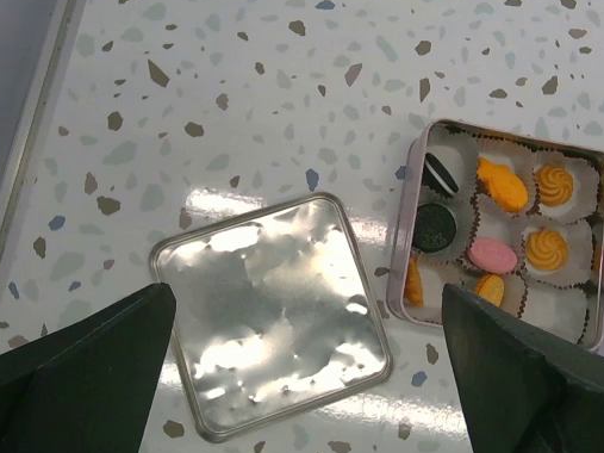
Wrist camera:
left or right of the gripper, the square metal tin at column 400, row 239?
Easy: right.
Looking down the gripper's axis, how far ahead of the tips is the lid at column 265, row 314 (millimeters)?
About 137mm, forward only.
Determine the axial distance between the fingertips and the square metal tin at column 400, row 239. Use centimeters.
18.6cm ahead.
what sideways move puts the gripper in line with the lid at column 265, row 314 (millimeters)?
About 52mm to the left, I think.
